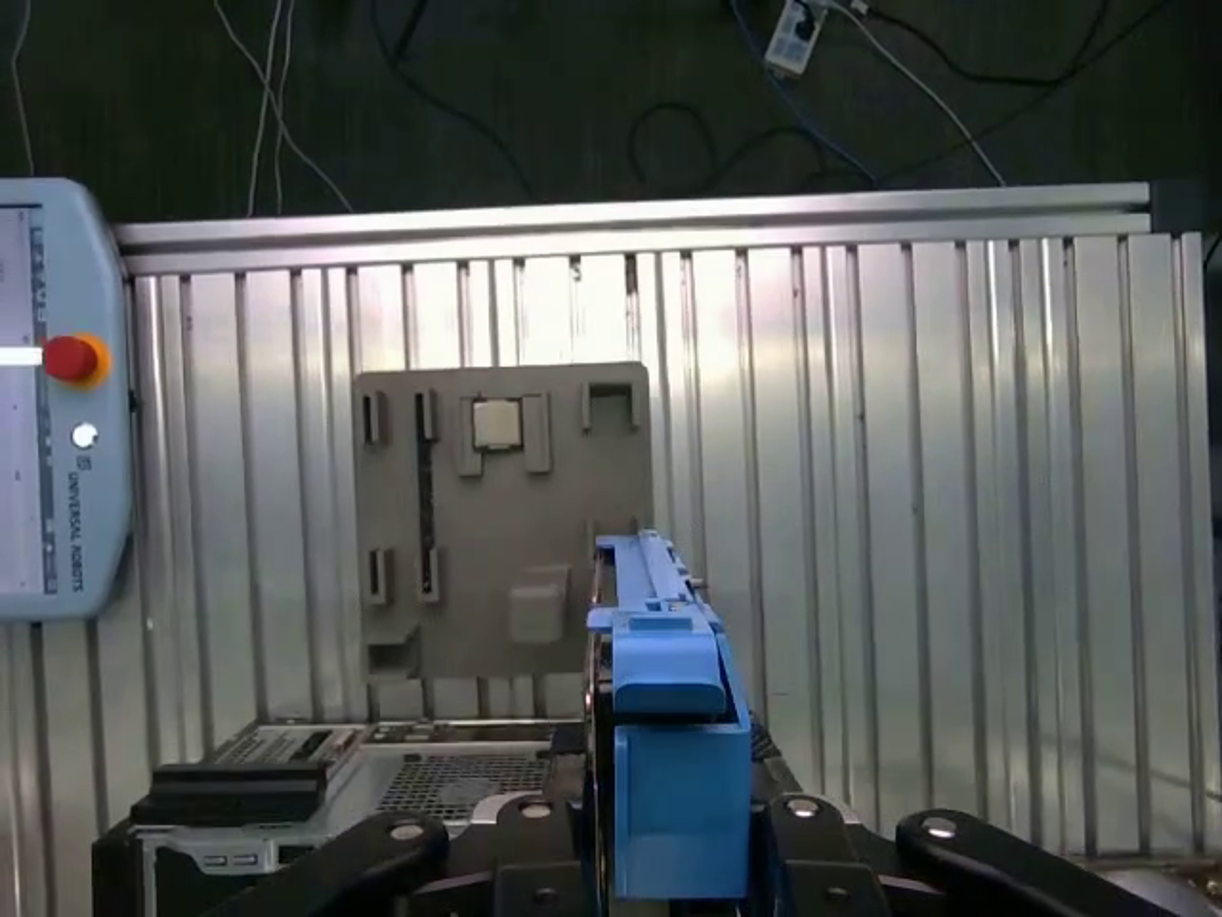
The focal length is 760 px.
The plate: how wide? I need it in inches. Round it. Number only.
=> 8
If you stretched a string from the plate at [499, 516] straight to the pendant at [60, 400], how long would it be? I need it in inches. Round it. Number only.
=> 12
